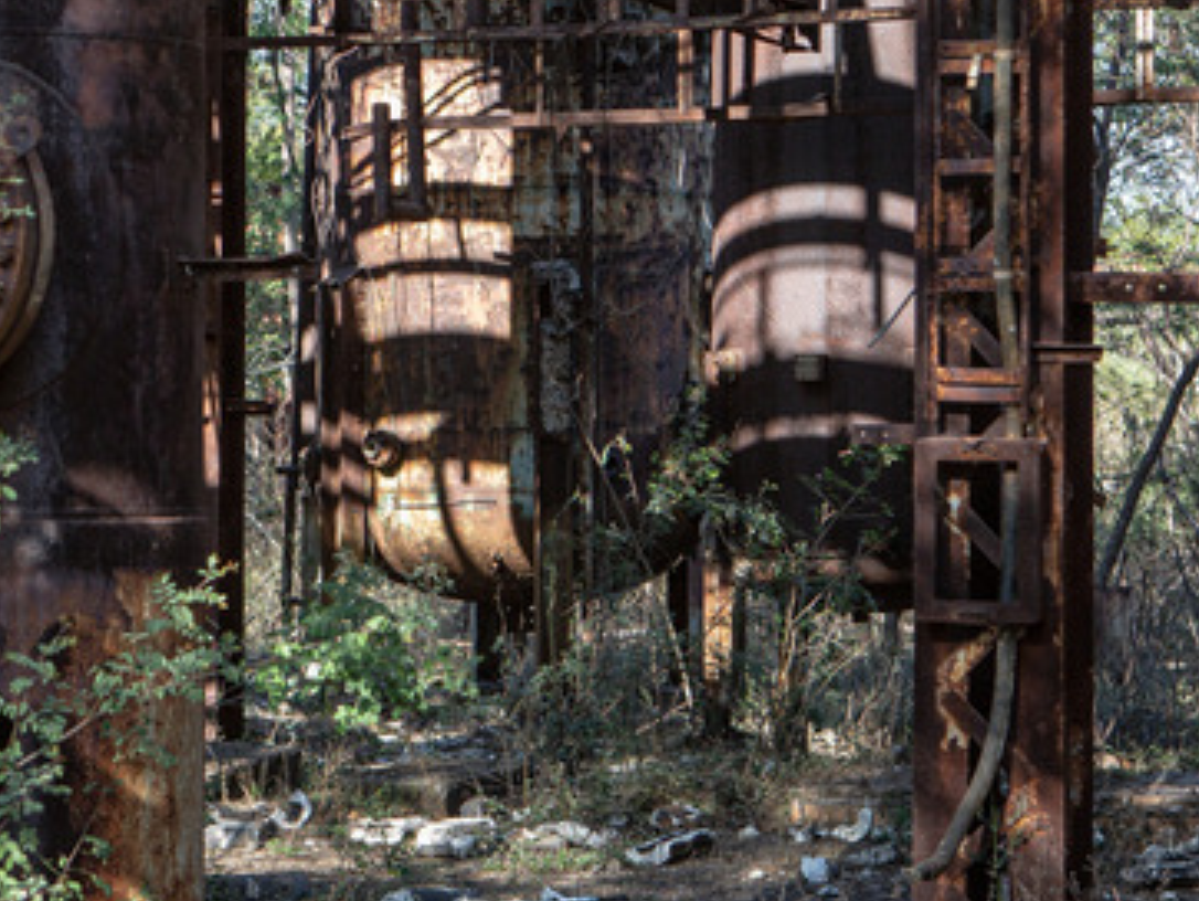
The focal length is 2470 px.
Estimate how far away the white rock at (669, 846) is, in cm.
1101.6
